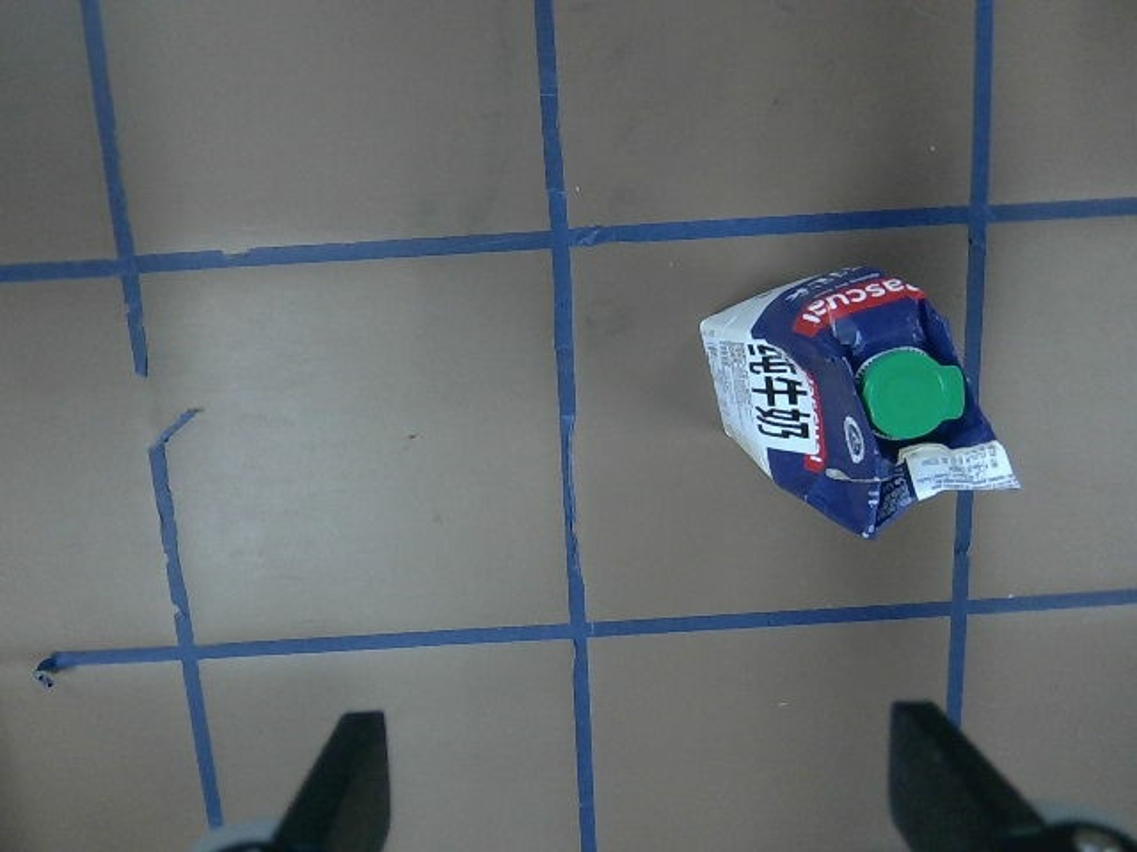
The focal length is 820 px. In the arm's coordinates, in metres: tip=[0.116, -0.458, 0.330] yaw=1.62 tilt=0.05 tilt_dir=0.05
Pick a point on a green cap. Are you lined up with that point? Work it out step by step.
Green cap: at (910, 391)
Going straight down, the gripper lands at: (594, 443)
Error right in the image ≈ 0.109 m
Error up in the image ≈ 0.050 m
Image right, in the arm's axes = (cos(yaw), sin(yaw)) = (cos(1.62), sin(1.62)) = (-0.049, 0.999)
Image up, in the arm's axes = (-sin(yaw), cos(yaw)) = (-0.999, -0.049)
Move = error right × image right + error up × image up = 0.109 × (-0.049, 0.999) + 0.050 × (-0.999, -0.049) = (-0.055, 0.106) m
Target = tip + move = (0.116, -0.458) + (-0.055, 0.106) = (0.061, -0.352) m
Length of the move = √((-0.055)² + 0.106²) = 0.119 m
Lined up (within 0.02 m)? 0.119 ≥ 0.02, so no
